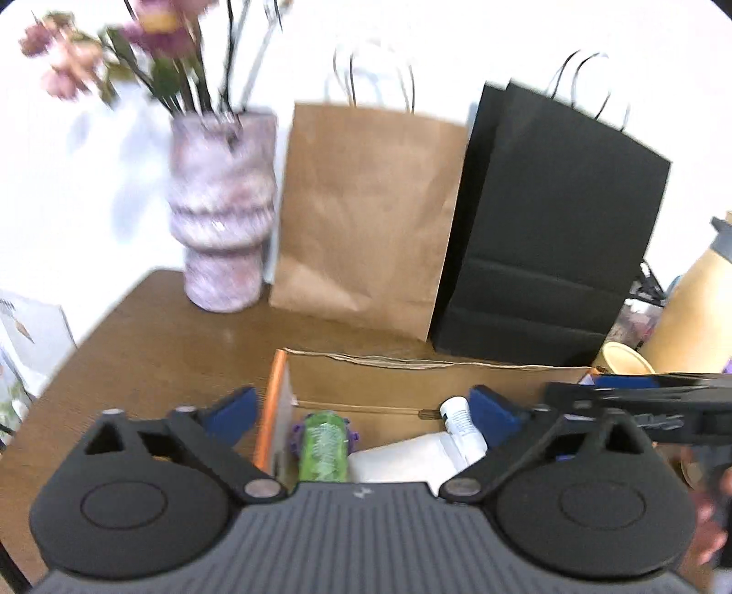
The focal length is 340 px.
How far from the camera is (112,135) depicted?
0.38m

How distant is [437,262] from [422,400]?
0.528ft

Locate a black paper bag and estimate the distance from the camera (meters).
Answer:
[549, 237], 0.335 meters

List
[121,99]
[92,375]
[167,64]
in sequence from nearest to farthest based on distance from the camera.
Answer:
[167,64] < [92,375] < [121,99]

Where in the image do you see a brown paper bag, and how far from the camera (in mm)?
(366, 219), 379 mm

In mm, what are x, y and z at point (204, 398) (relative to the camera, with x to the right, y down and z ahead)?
(-152, 89, 292)

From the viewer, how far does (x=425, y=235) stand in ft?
1.24

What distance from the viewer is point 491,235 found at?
13.42 inches

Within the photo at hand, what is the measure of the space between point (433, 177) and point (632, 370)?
0.35m

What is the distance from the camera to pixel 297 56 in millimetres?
333

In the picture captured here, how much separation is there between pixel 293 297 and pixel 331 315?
0.06 m

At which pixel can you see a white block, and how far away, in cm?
[404,459], 23.1 cm

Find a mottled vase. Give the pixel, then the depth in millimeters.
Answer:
[221, 219], 332 millimeters

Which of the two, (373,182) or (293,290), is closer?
(373,182)

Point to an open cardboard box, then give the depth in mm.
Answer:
[411,379], 297 mm

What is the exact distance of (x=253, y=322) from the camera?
15.82 inches

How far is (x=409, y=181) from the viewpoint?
1.167 feet

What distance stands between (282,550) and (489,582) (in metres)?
0.03

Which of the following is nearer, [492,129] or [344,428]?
[344,428]

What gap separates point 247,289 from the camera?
1.348 ft

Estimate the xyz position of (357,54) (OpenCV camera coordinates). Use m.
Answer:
(-0.008, -0.302, 0.331)

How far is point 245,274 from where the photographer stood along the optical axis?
1.315 ft
